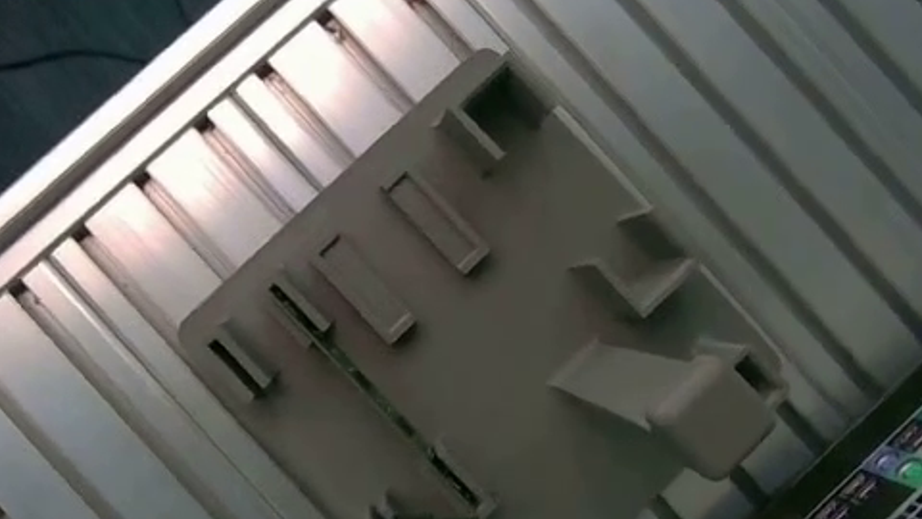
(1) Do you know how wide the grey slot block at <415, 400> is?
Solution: Around 0.205 m.
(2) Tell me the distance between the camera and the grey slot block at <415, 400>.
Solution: Around 0.363 m.
